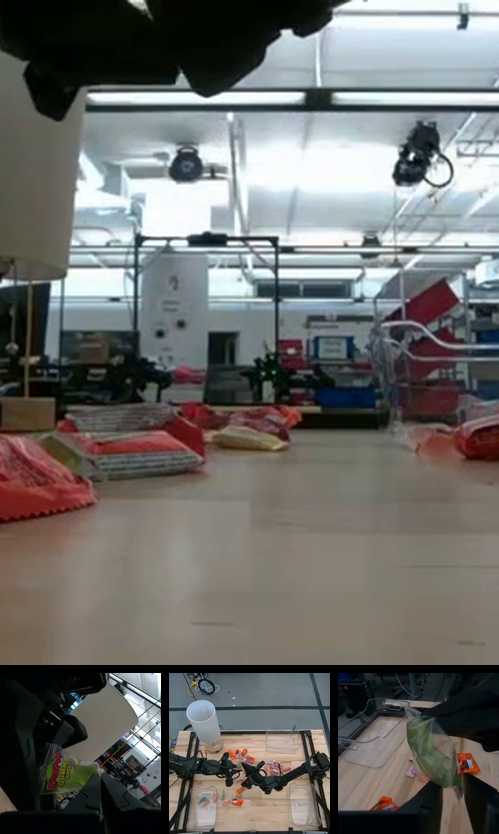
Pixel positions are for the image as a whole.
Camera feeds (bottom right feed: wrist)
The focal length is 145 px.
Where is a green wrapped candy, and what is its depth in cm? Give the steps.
Position in the image: (433, 753)
Opposite edges: (421, 715), (447, 787)
Apparent size = √((447 − 421)² + (787 − 715)²) = 77 px
True size ≈ 4.5 cm
Distance from the camera = focal length × true size ÷ apparent size = 145 × 4.5 ÷ 77 = 8.5 cm
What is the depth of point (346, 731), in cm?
204.9
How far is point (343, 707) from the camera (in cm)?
236.6
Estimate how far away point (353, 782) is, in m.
0.390
